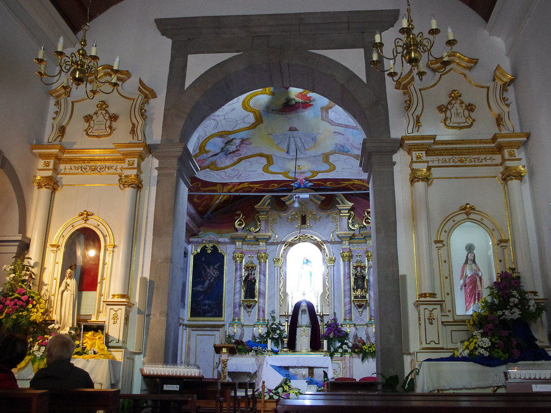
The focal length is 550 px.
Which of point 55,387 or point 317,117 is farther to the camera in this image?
point 317,117

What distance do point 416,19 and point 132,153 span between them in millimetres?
4812

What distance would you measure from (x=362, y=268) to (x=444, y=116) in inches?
288

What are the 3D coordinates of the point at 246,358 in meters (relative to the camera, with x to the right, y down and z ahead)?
(-0.65, 3.40, 12.39)

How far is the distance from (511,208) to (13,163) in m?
6.76

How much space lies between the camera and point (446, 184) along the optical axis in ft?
25.0

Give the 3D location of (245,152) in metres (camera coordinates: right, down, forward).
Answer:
(-0.71, -1.28, 12.97)

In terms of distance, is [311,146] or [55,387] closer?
[55,387]

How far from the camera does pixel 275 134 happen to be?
12.3 metres

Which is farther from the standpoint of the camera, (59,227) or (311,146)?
(311,146)

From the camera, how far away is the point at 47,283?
755 centimetres

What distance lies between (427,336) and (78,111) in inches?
236

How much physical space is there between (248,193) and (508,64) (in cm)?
775

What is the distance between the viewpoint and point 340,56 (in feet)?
28.1

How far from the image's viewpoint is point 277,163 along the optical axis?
44.8ft

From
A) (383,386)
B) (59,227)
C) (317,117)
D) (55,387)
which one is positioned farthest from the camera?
(317,117)

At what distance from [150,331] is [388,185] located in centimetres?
377

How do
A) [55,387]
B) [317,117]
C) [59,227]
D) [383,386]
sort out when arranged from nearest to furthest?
1. [55,387]
2. [383,386]
3. [59,227]
4. [317,117]

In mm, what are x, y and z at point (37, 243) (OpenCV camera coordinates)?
(-3287, 507, 7635)

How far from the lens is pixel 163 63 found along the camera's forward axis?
8.74m

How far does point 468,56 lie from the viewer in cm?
834

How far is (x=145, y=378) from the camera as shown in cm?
708

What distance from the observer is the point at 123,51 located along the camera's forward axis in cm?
886
